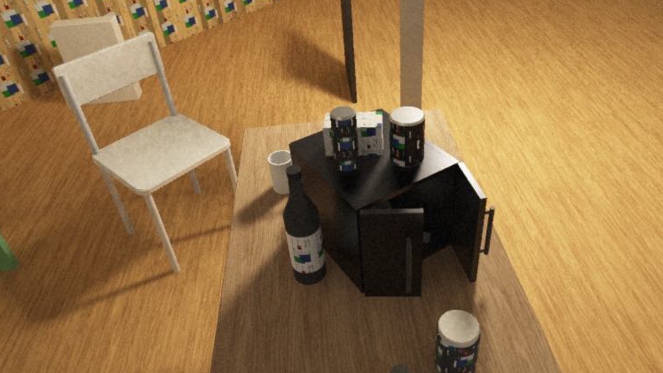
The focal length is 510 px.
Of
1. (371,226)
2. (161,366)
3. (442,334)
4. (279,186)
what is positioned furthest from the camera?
(161,366)

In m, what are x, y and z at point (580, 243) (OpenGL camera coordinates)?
(1.064, -0.245, -2.153)

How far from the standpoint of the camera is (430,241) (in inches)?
48.43

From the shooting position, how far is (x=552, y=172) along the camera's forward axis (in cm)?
254.0

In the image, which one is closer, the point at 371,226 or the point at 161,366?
the point at 371,226

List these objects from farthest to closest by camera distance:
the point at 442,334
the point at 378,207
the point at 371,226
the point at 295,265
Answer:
the point at 378,207 > the point at 295,265 > the point at 371,226 > the point at 442,334

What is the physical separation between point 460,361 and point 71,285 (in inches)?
74.12

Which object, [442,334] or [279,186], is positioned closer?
[442,334]

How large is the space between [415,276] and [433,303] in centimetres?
7.9

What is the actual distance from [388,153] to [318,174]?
16.5 cm

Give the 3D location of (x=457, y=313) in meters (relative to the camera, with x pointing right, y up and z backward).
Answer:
(0.230, -0.232, -0.927)

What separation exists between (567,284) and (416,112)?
1.331 metres

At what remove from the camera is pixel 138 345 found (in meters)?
1.959

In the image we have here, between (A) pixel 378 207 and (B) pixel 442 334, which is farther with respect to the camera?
(A) pixel 378 207

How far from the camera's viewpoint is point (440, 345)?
91.3 centimetres

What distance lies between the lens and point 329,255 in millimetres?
1237

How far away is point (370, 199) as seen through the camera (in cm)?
100.7

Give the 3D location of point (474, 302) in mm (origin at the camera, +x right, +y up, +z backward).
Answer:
(308, -249, -1093)

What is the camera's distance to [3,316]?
2.128 m

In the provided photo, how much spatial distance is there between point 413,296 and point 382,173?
0.917ft

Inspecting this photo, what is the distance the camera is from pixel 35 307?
215.0 cm

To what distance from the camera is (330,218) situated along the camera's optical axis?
44.57 inches

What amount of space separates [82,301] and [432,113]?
5.264 ft
